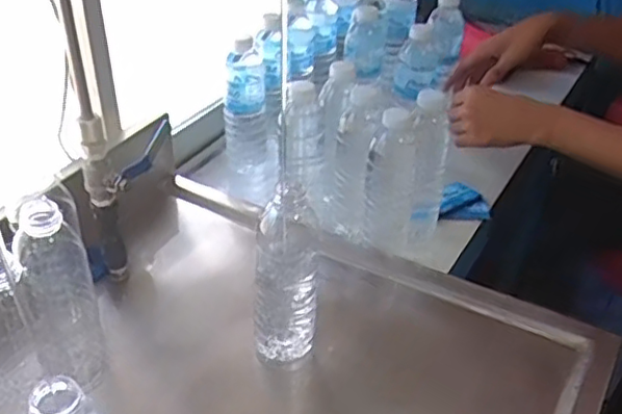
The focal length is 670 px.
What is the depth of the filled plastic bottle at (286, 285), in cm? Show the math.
Edges: (286, 181), (285, 364)
Actual size ≈ 17.5 cm
Size in the image = √((286 − 285)² + (364 − 181)²) = 183 px
Distance from the camera = focal length × actual size / size in the image = 670 × 17.5 / 183 = 64.1 cm
